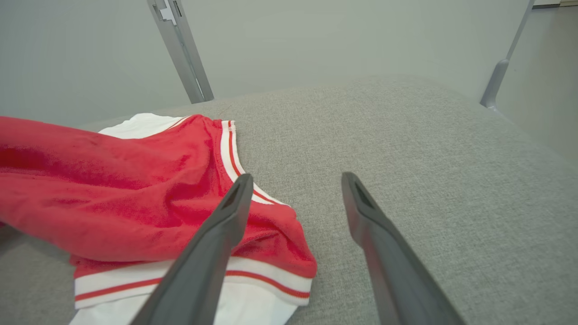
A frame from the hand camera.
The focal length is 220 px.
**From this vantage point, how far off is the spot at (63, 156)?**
Somewhere near 18.3 centimetres.

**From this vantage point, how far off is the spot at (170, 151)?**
Somewhere near 23.0 centimetres.

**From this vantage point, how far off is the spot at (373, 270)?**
Somewhere near 7.2 centimetres.

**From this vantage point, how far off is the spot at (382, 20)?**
Somewhere near 59.5 centimetres.

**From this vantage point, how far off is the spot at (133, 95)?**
Somewhere near 64.3 centimetres.

